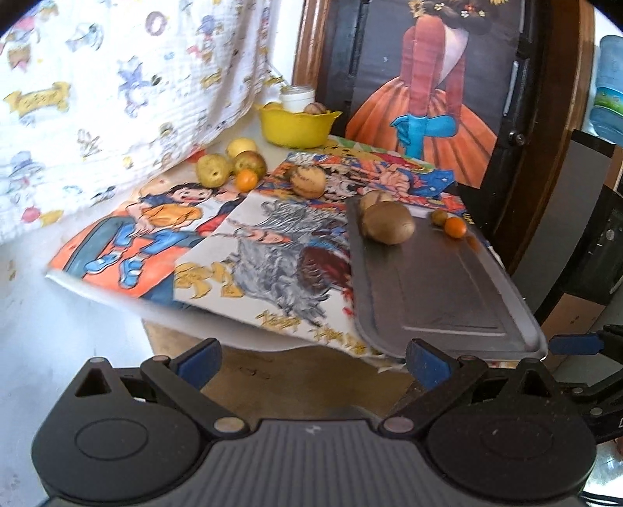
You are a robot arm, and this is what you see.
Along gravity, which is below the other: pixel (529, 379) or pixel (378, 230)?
pixel (378, 230)

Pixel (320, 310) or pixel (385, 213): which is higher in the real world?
pixel (385, 213)

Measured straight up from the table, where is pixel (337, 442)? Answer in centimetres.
8.0 cm

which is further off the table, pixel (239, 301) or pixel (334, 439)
pixel (334, 439)

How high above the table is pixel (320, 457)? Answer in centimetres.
8.1 cm

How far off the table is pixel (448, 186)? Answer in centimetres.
4.1 cm

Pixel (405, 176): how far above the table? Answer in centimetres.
3.5 cm

